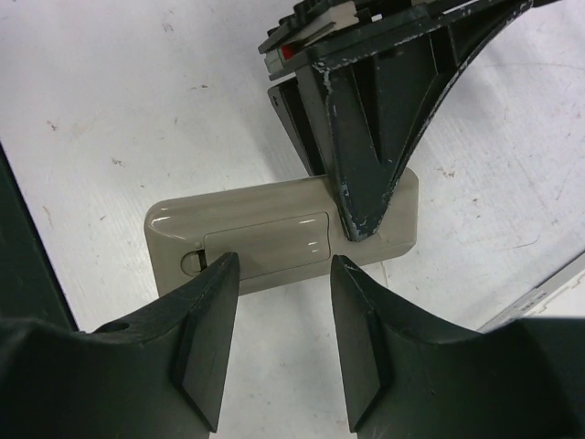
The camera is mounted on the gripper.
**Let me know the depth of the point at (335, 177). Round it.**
15 centimetres

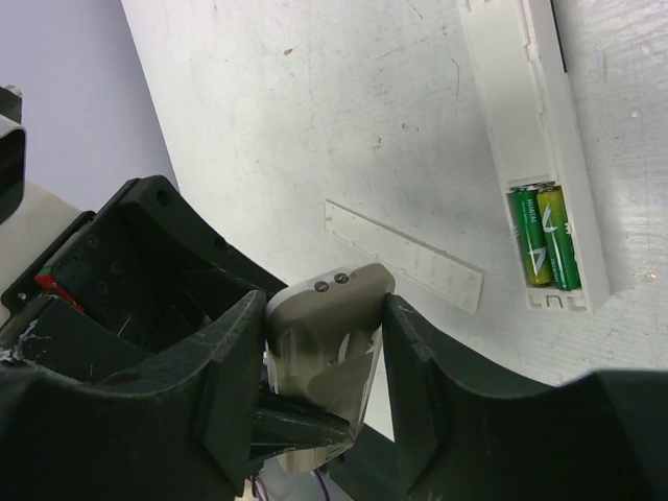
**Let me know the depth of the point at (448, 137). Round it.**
22 centimetres

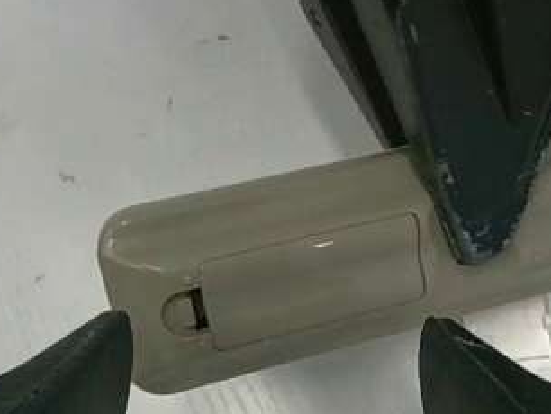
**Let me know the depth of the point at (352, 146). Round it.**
25 centimetres

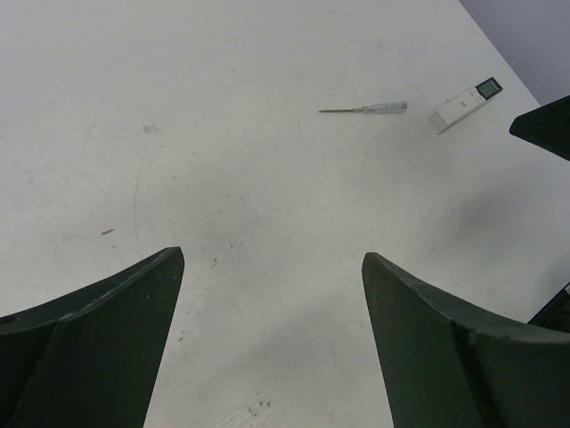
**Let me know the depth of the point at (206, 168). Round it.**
41 centimetres

